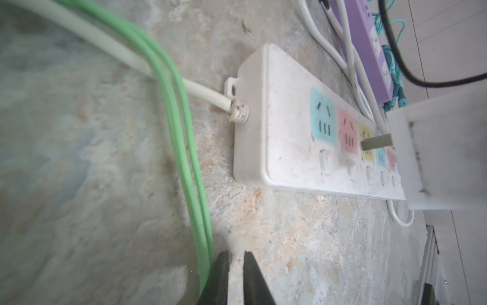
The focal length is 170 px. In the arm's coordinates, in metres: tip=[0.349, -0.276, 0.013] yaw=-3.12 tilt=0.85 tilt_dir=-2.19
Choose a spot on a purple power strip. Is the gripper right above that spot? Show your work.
Purple power strip: at (366, 41)
Going straight down, the gripper lands at: (225, 256)
Error right in the image ~ 0.197 m
Error up in the image ~ 0.219 m
Image right, in the arm's axes = (cos(yaw), sin(yaw)) = (cos(-3.12), sin(-3.12)) = (-1.000, -0.022)
Image up, in the arm's axes = (-sin(yaw), cos(yaw)) = (0.022, -1.000)
Move = error right * image right + error up * image up = 0.197 * (-1.000, -0.022) + 0.219 * (0.022, -1.000) = (-0.192, -0.223) m
New position = tip + move = (0.349, -0.276) + (-0.192, -0.223) = (0.157, -0.499) m
Distance to move = sqrt((-0.192)**2 + (-0.223)**2) = 0.294 m
Lined up (within 0.02 m)? 0.294 >= 0.02, so no
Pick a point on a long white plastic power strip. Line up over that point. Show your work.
Long white plastic power strip: at (298, 150)
Going straight down, the gripper lands at: (225, 256)
Error right in the image ~ 0.030 m
Error up in the image ~ 0.057 m
Image right, in the arm's axes = (cos(yaw), sin(yaw)) = (cos(-3.12), sin(-3.12)) = (-1.000, -0.022)
Image up, in the arm's axes = (-sin(yaw), cos(yaw)) = (0.022, -1.000)
Move = error right * image right + error up * image up = 0.030 * (-1.000, -0.022) + 0.057 * (0.022, -1.000) = (-0.029, -0.058) m
New position = tip + move = (0.349, -0.276) + (-0.029, -0.058) = (0.320, -0.334) m
Distance to move = sqrt((-0.029)**2 + (-0.058)**2) = 0.065 m
Lined up to begin with (within 0.02 m)? 0.065 >= 0.02, so no
